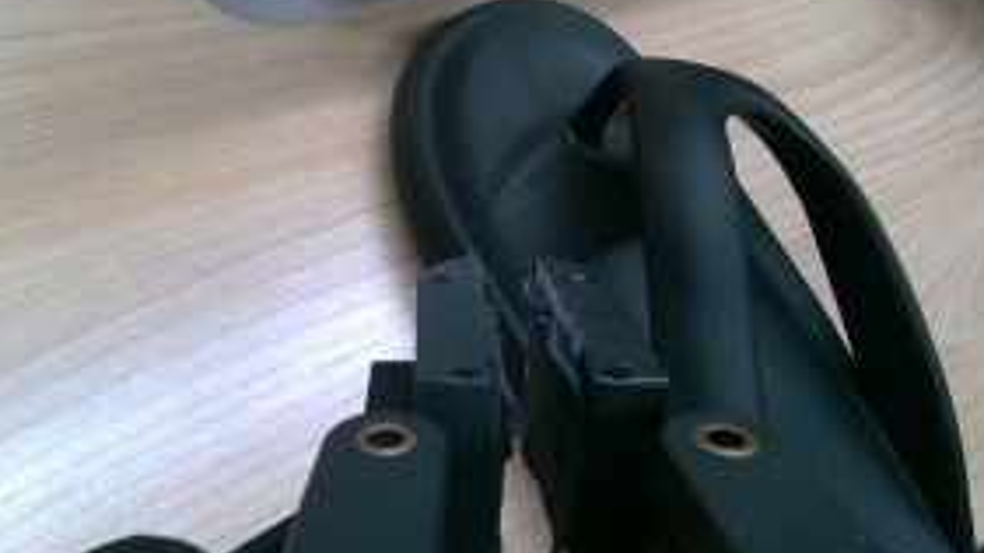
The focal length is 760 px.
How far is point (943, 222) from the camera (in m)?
0.313
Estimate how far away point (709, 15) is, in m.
0.322
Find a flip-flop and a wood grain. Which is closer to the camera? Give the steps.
Flip-flop: at (530, 99), depth: about 24.5 cm
Wood grain: at (50, 253), depth: about 19.4 cm
Comparison: 19.4 < 24.5
Closer to the camera: wood grain
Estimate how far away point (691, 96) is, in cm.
20.4
